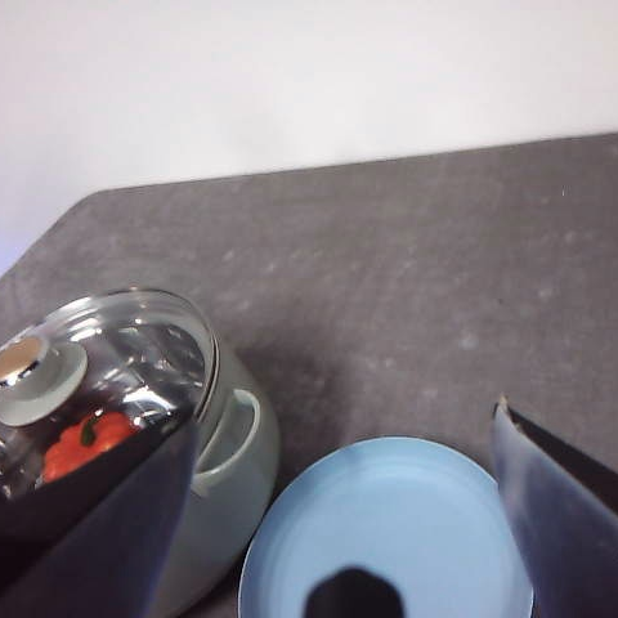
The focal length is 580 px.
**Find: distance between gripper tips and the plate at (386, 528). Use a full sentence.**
The plate at (386, 528) is located 12.9 inches from the end effector's fingertips.

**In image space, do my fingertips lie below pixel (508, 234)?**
Yes.

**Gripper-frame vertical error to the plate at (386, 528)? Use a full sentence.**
The gripper's vertical error to the plate at (386, 528), expressed in its own frame, is 9.3 inches down.

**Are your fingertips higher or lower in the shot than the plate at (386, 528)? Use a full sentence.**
The fingertips are higher in the shot.

